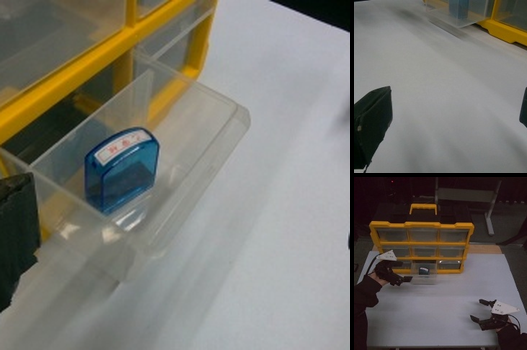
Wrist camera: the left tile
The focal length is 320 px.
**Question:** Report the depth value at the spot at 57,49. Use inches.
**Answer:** About 6.5 in from the camera.

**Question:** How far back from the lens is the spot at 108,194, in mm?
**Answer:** About 211 mm from the camera.

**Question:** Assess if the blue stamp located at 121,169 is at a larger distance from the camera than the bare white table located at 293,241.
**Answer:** no

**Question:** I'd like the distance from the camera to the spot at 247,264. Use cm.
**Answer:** Depth: 25.4 cm.

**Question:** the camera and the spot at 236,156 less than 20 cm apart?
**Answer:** no

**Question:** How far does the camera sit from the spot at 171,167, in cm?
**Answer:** The depth is 29.9 cm.

